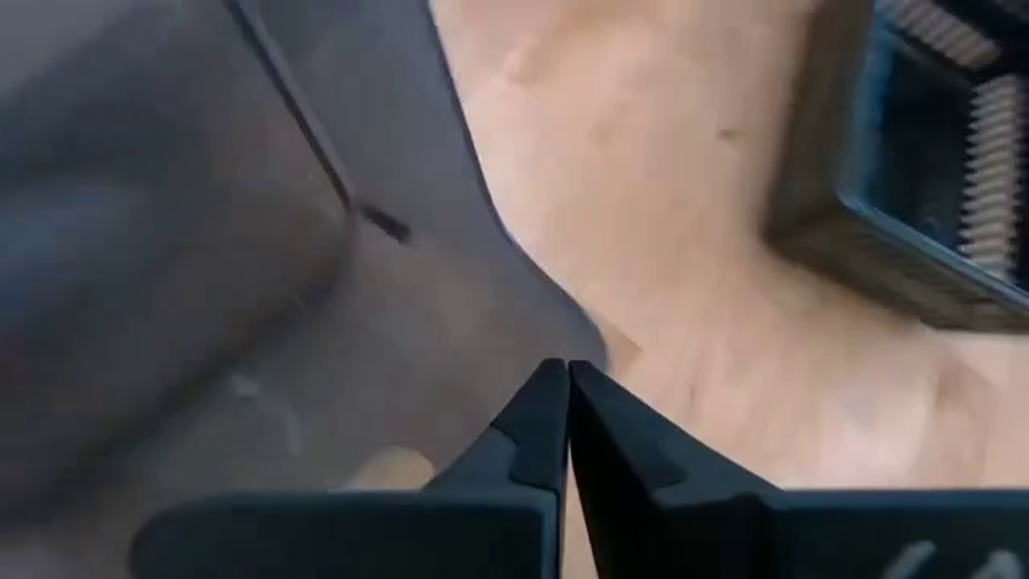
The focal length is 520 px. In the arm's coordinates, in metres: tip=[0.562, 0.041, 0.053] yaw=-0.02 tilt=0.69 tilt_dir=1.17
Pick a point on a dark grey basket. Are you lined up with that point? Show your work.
Dark grey basket: pixel (481, 348)
Going straight down, the gripper lands at: (504, 403)
Error right in the image ~ -0.007 m
Error up in the image ~ 0.017 m
Image right, in the arm's axes = (cos(yaw), sin(yaw)) = (cos(-0.02), sin(-0.02)) = (1.000, -0.020)
Image up, in the arm's axes = (-sin(yaw), cos(yaw)) = (0.020, 1.000)
Move = error right * image right + error up * image up = -0.007 * (1.000, -0.020) + 0.017 * (0.020, 1.000) = (-0.007, 0.017) m
New position = tip + move = (0.562, 0.041) + (-0.007, 0.017) = (0.555, 0.058) m
Distance to move = sqrt((-0.007)**2 + 0.017**2) = 0.018 m
Lined up (within 0.02 m)? 0.018 < 0.02, so yes
